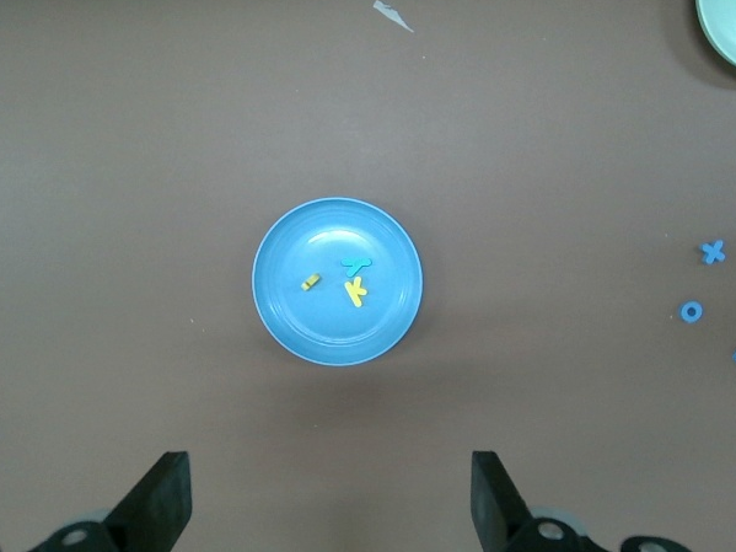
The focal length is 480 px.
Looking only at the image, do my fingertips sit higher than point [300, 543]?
Yep
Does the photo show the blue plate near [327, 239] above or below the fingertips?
Above
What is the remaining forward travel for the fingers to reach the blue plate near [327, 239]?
0.407 m
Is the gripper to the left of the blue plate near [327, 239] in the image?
Nope
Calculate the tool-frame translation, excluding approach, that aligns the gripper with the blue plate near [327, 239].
Left 0.032 m / up 0.077 m
